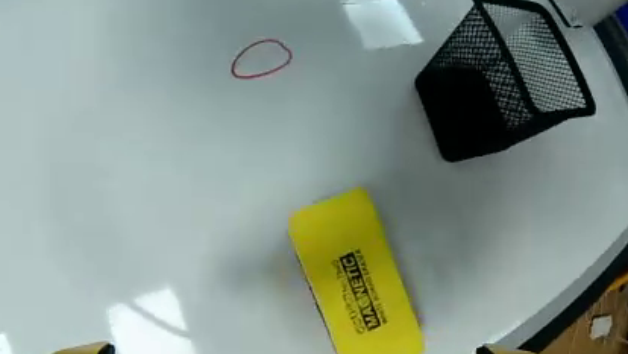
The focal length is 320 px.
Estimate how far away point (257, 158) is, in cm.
20.1
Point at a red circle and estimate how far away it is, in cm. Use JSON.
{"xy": [263, 41], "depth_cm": 21.3}
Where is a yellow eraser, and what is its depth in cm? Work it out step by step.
Position in the image: (337, 234)
Edge pixels: (317, 303), (398, 272)
Apparent size = sqrt((398 - 317)^2 + (303 - 272)^2) = 87 px
Physical size: about 4.9 cm
Distance = focal length * physical size / apparent size = 320 * 4.9 / 87 = 18.0 cm
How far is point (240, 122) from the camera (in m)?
0.204
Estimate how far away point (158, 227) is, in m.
0.191
